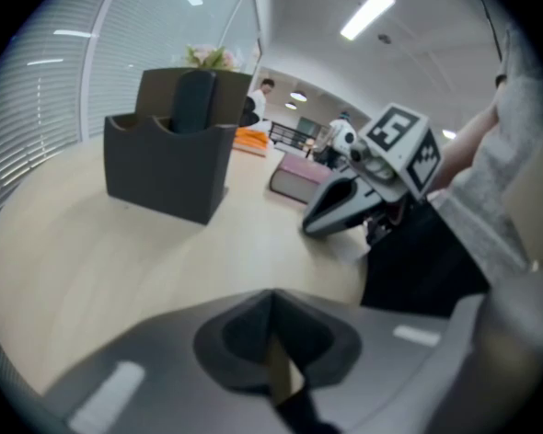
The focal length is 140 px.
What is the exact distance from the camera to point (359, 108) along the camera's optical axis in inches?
93.34

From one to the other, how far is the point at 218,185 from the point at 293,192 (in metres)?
0.152

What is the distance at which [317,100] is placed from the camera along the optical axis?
3114 mm

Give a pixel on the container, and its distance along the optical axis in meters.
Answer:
(164, 169), 0.111 meters

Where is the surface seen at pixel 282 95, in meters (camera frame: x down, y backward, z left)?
(-3.347, -3.095, -0.282)

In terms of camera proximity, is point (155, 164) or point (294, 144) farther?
point (294, 144)

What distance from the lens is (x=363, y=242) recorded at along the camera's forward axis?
23.8 cm

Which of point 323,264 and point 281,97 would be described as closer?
point 323,264

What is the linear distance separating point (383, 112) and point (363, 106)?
3.819m

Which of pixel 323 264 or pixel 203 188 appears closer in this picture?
pixel 203 188

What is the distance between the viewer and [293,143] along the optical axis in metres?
3.348

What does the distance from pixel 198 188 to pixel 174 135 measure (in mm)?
54

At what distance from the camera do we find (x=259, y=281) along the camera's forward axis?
4.67 inches

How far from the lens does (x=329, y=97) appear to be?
2.992 meters

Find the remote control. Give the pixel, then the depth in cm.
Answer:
(193,101), 11.3 cm

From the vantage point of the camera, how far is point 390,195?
115 mm

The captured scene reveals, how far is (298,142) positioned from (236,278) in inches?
150.63

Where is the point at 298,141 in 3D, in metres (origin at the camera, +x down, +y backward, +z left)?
(-1.958, -3.285, -0.693)

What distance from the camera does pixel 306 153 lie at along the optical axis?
3.332 meters
